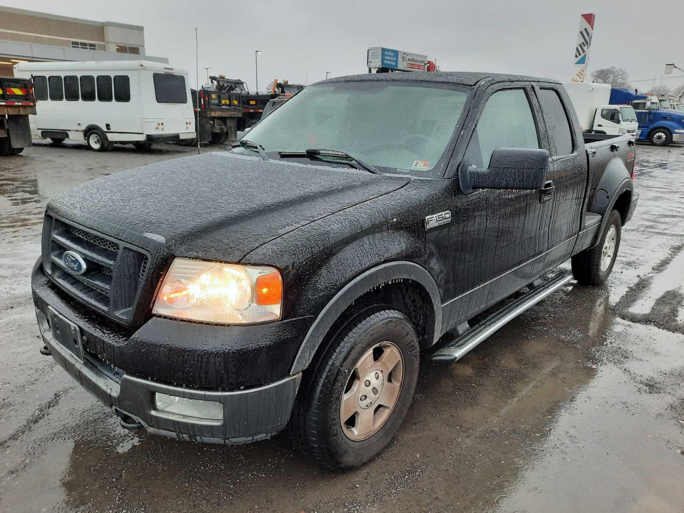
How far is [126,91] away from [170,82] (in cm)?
136

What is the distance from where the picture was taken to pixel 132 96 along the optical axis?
1516 centimetres

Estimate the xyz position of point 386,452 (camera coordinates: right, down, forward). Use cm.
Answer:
(23, 101, 261)

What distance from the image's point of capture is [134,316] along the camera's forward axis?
78.2 inches

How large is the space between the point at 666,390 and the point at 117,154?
1588 cm

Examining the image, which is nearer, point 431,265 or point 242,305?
point 242,305

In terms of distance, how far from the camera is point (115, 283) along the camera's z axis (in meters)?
2.04

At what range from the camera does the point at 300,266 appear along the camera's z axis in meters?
1.97

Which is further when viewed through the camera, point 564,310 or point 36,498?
point 564,310

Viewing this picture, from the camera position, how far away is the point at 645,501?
2.31 metres

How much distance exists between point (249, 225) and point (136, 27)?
204ft

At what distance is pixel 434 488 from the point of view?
2379 millimetres

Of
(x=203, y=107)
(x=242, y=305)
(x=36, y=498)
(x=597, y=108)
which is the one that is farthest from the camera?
(x=597, y=108)

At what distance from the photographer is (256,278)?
1903 millimetres

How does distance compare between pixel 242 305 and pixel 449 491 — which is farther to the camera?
pixel 449 491

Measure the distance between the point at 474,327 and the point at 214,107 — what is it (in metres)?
16.3

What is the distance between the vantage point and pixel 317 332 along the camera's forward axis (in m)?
2.04

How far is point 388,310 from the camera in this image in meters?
2.40

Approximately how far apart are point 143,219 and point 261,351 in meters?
0.77

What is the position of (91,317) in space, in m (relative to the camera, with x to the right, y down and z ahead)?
(-1.09, 0.27, 2.22)

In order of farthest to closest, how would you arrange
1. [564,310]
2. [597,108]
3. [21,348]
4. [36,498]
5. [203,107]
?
[597,108], [203,107], [564,310], [21,348], [36,498]

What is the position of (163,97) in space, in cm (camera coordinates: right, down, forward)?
(-548, -489, 1566)

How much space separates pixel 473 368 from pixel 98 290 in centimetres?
244
